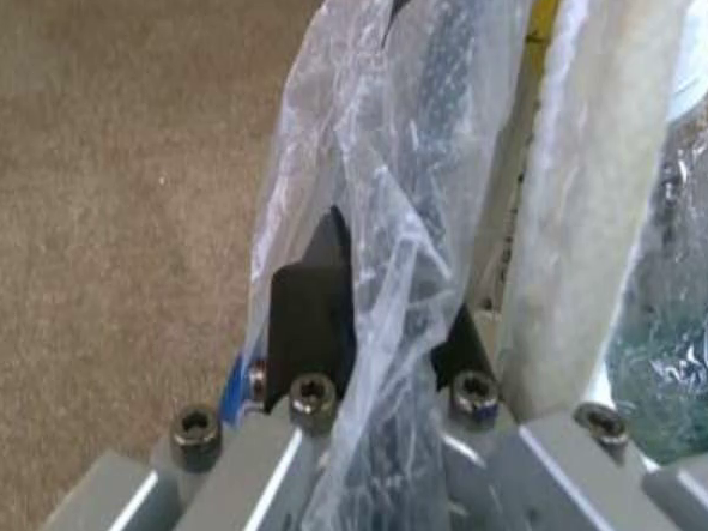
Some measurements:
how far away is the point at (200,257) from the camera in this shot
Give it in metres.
0.491 metres
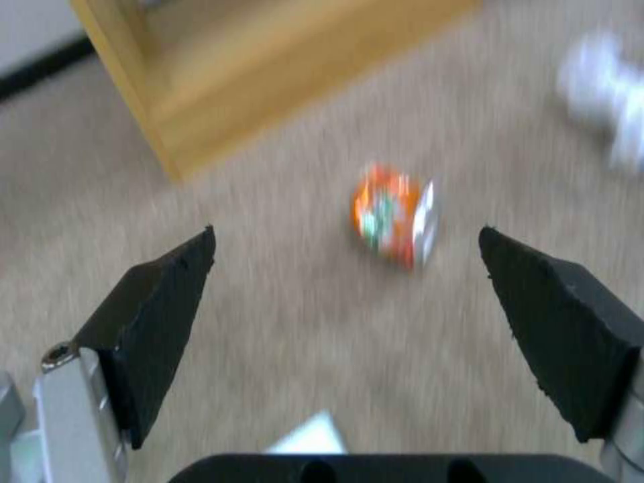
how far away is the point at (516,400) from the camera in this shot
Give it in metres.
0.253 metres
